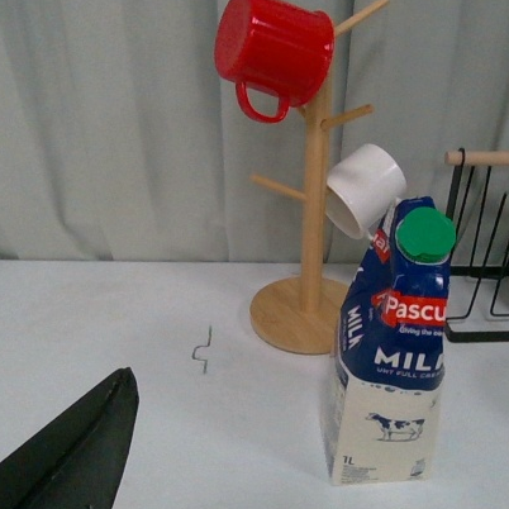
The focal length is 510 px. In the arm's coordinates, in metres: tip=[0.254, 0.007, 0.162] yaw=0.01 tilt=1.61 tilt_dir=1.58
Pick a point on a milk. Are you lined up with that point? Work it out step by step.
Milk: pixel (391, 334)
Going straight down, the gripper lands: below the picture
Error right in the picture ~ 0.052 m
Error up in the picture ~ 0.150 m
Picture right, in the arm's axes = (cos(yaw), sin(yaw)) = (cos(0.01), sin(0.01)) = (1.000, 0.010)
Picture up, in the arm's axes = (-sin(yaw), cos(yaw)) = (-0.010, 1.000)
Move = error right * picture right + error up * picture up = 0.052 * (1.000, 0.010) + 0.150 * (-0.010, 1.000) = (0.050, 0.151) m
Goal = tip + move = (0.254, 0.007) + (0.050, 0.151) = (0.304, 0.158) m
Distance to move = sqrt(0.050**2 + 0.151**2) = 0.159 m
Lined up (within 0.02 m)? 0.159 >= 0.02, so no
